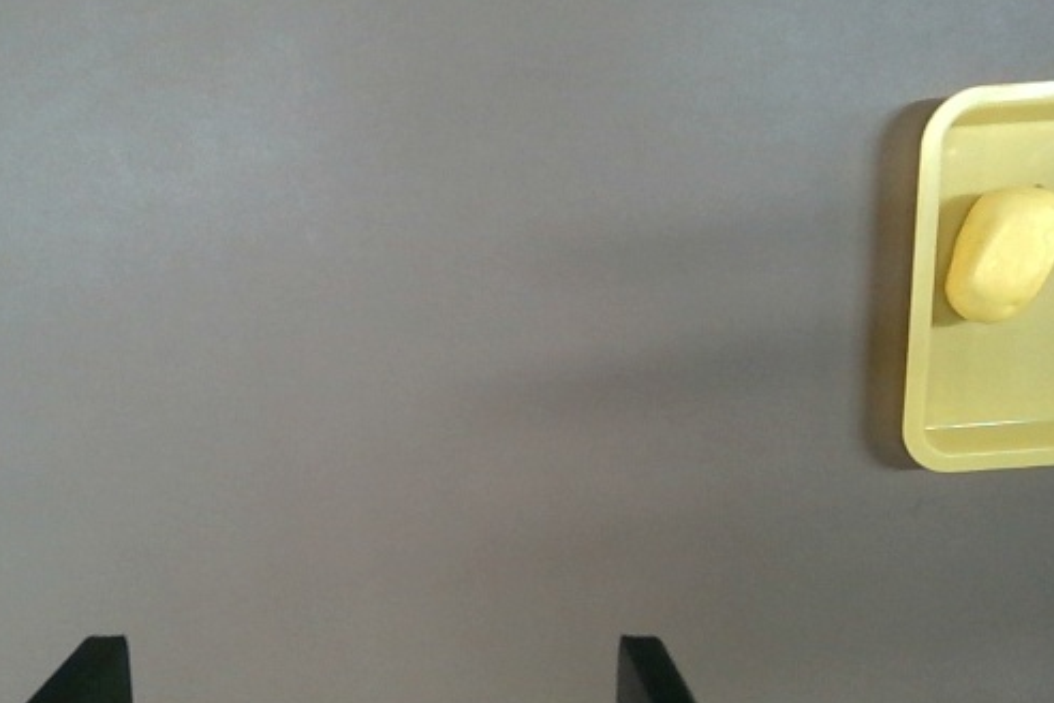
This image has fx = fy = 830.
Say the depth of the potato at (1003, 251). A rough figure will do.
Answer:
Depth: 53 centimeters.
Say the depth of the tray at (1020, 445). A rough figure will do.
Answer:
Depth: 58 centimeters.
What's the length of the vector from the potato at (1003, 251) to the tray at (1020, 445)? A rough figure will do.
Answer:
They're about 15 centimeters apart.
